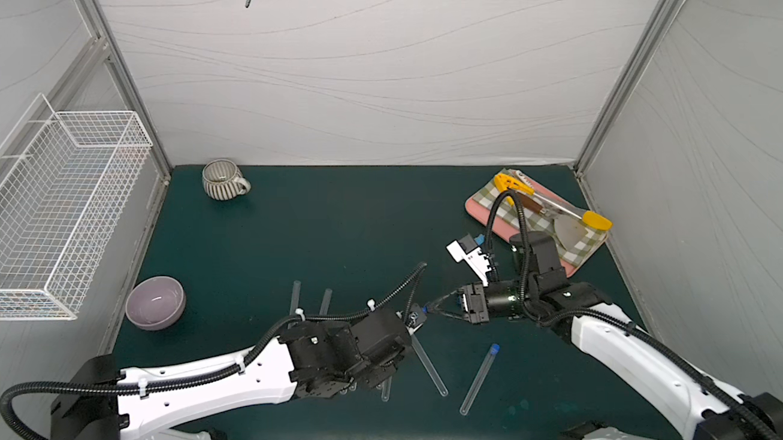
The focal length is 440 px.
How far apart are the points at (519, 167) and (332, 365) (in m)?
0.907
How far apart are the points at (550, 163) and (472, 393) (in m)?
0.742
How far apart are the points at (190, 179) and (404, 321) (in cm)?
81.8
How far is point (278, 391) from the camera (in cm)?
48.6
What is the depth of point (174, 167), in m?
1.247
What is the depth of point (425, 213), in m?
1.180
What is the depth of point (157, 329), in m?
0.869
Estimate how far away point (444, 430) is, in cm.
79.6
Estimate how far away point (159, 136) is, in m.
1.169
